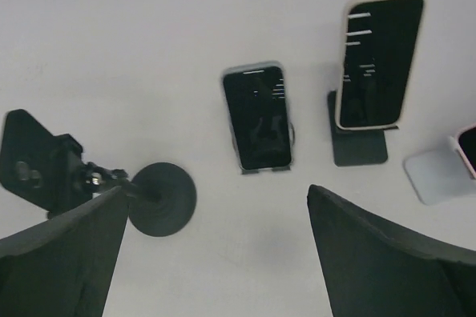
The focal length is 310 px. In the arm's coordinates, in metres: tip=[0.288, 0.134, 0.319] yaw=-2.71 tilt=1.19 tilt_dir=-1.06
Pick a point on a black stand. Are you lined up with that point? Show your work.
Black stand: at (42, 169)
Going straight down, the gripper lands at: (265, 231)
Error right in the picture ≈ -0.183 m
Error up in the picture ≈ 0.045 m
Picture right, in the arm's axes = (cos(yaw), sin(yaw)) = (cos(-2.71), sin(-2.71)) = (-0.908, -0.418)
Picture up, in the arm's axes = (-sin(yaw), cos(yaw)) = (0.418, -0.908)
Move = error right · picture right + error up · picture up = -0.183 · (-0.908, -0.418) + 0.045 · (0.418, -0.908) = (0.185, 0.036) m
Target = tip + move = (0.288, 0.134) + (0.185, 0.036) = (0.473, 0.170) m
Distance to move = √(0.185² + 0.036²) = 0.188 m
Lined up (within 0.02 m)? 0.188 ≥ 0.02, so no
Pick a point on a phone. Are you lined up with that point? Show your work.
Phone: at (254, 87)
Going straight down, the gripper lands at: (265, 231)
Error right in the picture ≈ 0.004 m
Error up in the picture ≈ 0.154 m
Picture right, in the arm's axes = (cos(yaw), sin(yaw)) = (cos(-2.71), sin(-2.71)) = (-0.908, -0.418)
Picture up, in the arm's axes = (-sin(yaw), cos(yaw)) = (0.418, -0.908)
Move = error right · picture right + error up · picture up = 0.004 · (-0.908, -0.418) + 0.154 · (0.418, -0.908) = (0.061, -0.142) m
Target = tip + move = (0.288, 0.134) + (0.061, -0.142) = (0.349, -0.008) m
Distance to move = √(0.061² + (-0.142)²) = 0.155 m
Lined up (within 0.02 m)? 0.155 ≥ 0.02, so no
